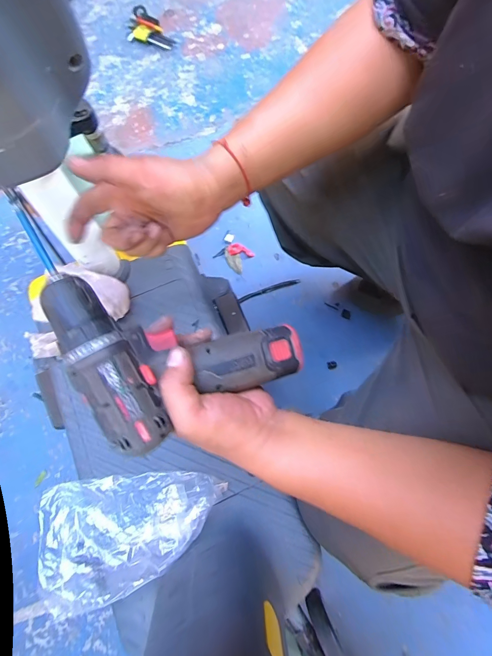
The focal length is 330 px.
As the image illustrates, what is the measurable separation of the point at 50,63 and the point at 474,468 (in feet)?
1.65

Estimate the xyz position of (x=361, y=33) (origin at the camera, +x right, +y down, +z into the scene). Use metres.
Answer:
(0.109, -0.278, 0.312)

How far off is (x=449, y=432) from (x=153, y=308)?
409 millimetres

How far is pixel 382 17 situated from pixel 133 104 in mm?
961

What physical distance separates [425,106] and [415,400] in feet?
1.02

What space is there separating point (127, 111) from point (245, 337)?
1042 millimetres

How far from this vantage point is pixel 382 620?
2.352ft

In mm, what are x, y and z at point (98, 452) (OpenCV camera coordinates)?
(-192, 162, 428)

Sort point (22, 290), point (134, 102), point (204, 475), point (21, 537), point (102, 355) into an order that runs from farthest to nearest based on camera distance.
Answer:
point (134, 102) > point (22, 290) > point (21, 537) > point (204, 475) > point (102, 355)

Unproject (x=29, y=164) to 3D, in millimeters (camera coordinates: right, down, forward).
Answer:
(-207, -156, 316)

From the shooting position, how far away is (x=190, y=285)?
498mm

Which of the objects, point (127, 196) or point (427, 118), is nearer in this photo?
point (427, 118)

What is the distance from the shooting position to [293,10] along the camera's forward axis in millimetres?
1113

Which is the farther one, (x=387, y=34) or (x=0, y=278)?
(x=0, y=278)

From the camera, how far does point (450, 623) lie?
2.443 feet

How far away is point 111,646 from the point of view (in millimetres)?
632

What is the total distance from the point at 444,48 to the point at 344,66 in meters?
0.10

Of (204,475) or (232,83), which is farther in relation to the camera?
(232,83)

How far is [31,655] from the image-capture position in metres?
0.62

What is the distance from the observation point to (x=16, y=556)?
67.0 centimetres

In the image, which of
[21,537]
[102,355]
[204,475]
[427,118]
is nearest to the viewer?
[102,355]

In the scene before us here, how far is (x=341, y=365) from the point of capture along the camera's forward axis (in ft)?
2.59

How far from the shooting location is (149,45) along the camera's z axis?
1086mm
